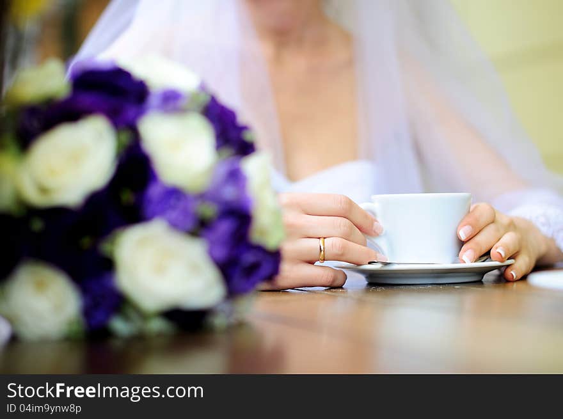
Question: The white coffee cup @ (419, 225) is how far from the white saucer @ (425, 272) (millimeters)?
Answer: 44 mm

Question: How wide does the hand have to open to take the white rose @ (166, 268) (millimeters)?
Answer: 67 mm

Question: Test: the white coffee cup width greater than 54 mm? True or false?
Answer: true

Question: Give the true size of the white saucer @ (425, 272) along its longest axis. I need it in millimeters.
Answer: 149 mm

